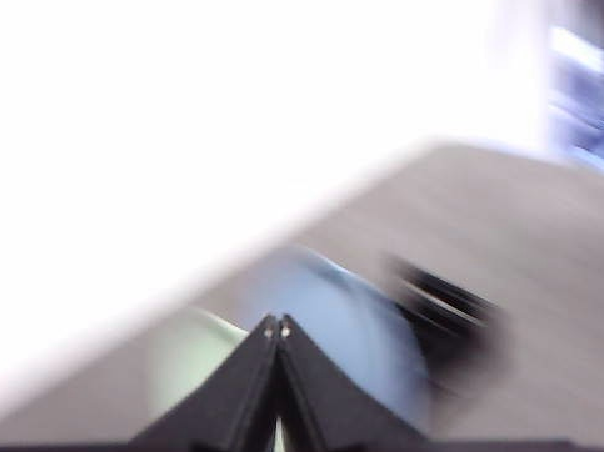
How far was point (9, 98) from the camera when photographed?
0.63 metres

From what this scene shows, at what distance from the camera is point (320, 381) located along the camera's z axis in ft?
0.32

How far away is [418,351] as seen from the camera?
26.12 inches

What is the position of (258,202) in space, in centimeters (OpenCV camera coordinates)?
(-7.4, -3.9, 95.4)

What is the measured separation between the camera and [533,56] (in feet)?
4.69

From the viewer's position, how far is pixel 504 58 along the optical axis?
1.34 meters

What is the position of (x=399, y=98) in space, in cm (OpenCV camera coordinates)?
(18.9, -25.0, 111.1)

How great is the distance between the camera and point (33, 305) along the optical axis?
2.419 ft

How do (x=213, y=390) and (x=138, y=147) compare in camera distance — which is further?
(x=138, y=147)

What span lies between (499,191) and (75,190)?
0.66m

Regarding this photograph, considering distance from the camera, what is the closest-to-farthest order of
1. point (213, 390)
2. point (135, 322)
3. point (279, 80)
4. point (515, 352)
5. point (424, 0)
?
point (213, 390)
point (515, 352)
point (135, 322)
point (279, 80)
point (424, 0)

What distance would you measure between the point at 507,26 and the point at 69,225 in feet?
3.47

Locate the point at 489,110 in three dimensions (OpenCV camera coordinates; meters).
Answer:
(0.440, -0.272, 1.356)

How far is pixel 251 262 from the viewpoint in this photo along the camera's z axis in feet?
2.95

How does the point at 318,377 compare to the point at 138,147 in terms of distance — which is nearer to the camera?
the point at 318,377

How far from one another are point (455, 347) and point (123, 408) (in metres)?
0.40

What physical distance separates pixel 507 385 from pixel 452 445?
620mm

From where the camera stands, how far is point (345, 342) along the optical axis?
57.4 centimetres

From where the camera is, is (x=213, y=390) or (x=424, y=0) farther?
(x=424, y=0)

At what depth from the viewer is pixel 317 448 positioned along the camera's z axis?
81 mm

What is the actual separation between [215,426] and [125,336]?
76.5 centimetres

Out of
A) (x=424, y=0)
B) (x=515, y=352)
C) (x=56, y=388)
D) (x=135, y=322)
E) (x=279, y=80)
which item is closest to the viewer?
(x=515, y=352)

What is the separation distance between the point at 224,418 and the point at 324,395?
17 millimetres
